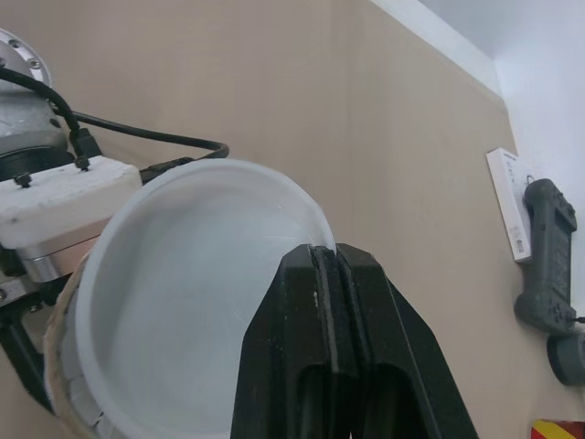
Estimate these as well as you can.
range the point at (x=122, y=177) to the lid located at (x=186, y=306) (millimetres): 58
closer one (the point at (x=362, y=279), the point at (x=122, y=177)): point at (x=362, y=279)
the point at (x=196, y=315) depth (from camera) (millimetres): 103
